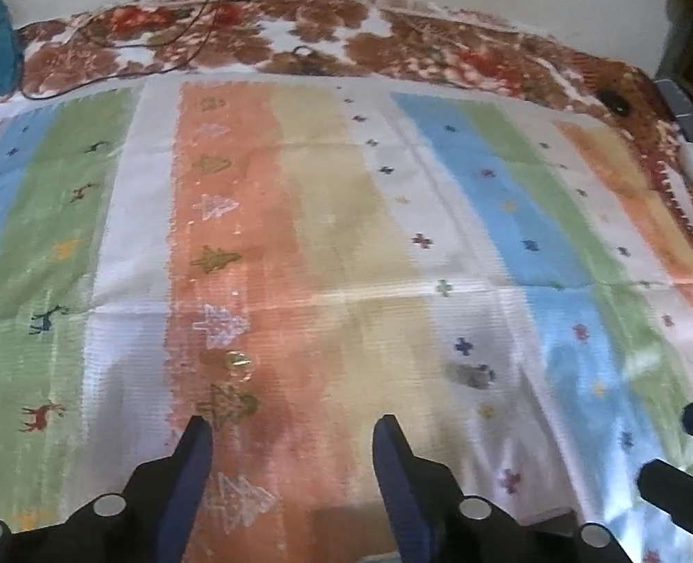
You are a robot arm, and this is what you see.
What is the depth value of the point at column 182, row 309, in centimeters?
About 31.3 centimeters.

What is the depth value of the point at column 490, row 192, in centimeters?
About 49.8 centimeters.

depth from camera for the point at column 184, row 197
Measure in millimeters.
About 392 millimeters.

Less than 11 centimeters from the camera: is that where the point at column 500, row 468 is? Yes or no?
No.

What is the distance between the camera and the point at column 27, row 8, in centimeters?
About 59.7 centimeters.

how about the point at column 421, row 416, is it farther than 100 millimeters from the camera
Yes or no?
Yes.

